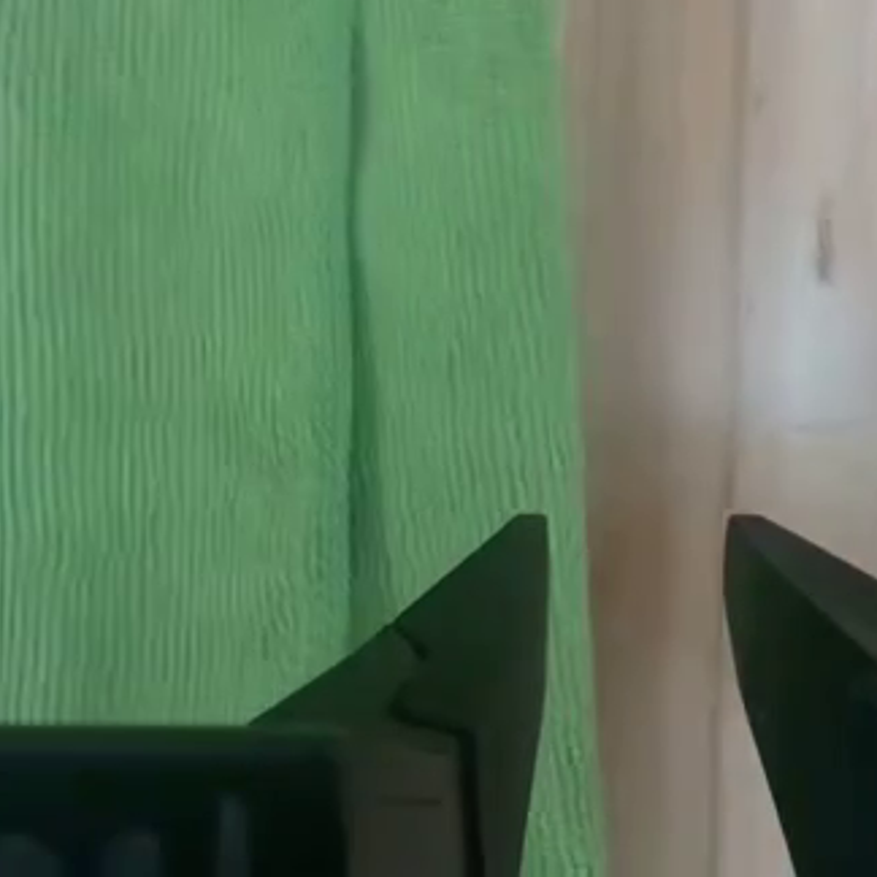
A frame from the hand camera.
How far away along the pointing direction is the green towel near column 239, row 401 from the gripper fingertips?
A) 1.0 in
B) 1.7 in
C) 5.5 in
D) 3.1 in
B
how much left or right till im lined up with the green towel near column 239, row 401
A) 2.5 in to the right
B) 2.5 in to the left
B
